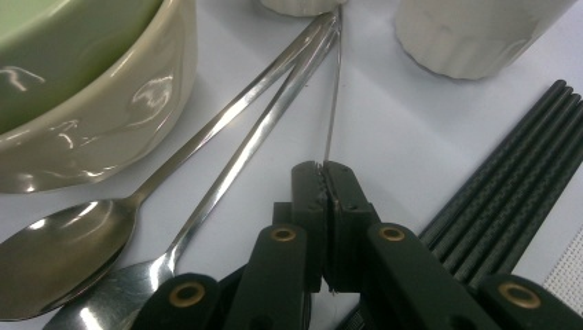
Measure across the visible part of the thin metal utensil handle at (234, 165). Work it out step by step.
Actual span ≈ 13.8 cm
Edge pixels: (170, 256), (336, 23)
Apparent span = √((336 - 170)² + (256 - 23)²) = 286 px
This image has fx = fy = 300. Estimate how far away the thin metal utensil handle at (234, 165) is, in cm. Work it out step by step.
Distance = focal length × actual span / apparent span = 300 × 13.8 / 286 = 14.5 cm
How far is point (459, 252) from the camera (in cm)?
11.4
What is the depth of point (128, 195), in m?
0.12
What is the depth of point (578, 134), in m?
0.13
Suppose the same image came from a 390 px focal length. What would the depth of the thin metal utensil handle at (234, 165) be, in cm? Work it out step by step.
Distance = focal length × actual span / apparent span = 390 × 13.8 / 286 = 18.8 cm
